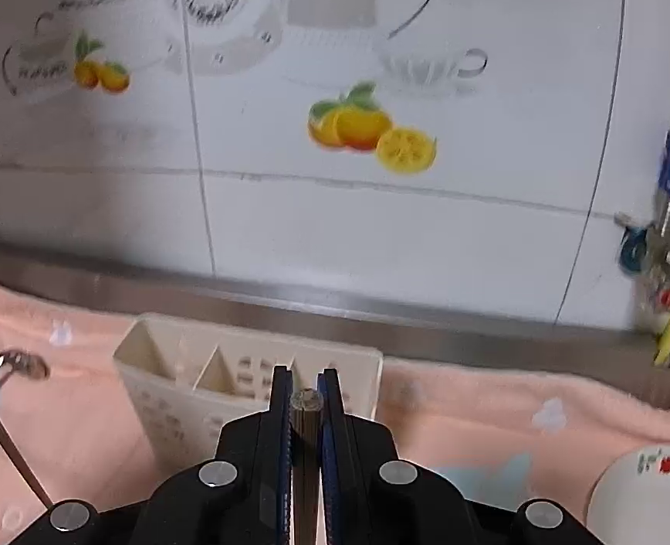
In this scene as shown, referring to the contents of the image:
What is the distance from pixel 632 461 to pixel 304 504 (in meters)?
0.407

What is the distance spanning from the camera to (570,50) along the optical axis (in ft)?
0.921

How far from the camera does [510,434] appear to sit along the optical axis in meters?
0.433

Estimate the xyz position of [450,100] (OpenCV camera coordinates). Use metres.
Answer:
(0.086, -0.124, 0.324)

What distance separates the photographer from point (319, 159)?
1.224 feet

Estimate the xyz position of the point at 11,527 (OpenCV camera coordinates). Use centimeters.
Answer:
(-29.1, 23.9, 31.5)

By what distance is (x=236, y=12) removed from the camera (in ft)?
1.038

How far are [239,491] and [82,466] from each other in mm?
412

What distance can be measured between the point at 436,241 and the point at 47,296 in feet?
1.492

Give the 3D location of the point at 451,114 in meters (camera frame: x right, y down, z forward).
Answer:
(0.087, -0.115, 0.329)

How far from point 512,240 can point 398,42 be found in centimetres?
18.1

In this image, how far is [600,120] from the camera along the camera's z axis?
0.992 ft

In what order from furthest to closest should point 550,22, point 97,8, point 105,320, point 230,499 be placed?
point 105,320 → point 97,8 → point 550,22 → point 230,499

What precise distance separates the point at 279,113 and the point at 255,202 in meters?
0.086

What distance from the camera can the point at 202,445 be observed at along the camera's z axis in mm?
346

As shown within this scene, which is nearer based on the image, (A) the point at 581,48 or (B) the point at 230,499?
(B) the point at 230,499

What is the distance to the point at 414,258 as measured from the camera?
1.326ft

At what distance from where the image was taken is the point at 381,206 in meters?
0.385

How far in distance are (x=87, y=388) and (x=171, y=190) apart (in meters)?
0.245

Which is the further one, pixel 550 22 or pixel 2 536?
pixel 2 536

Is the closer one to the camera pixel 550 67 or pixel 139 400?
pixel 550 67

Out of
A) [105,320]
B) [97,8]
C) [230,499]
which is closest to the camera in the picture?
[230,499]

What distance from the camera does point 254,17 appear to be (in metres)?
0.317
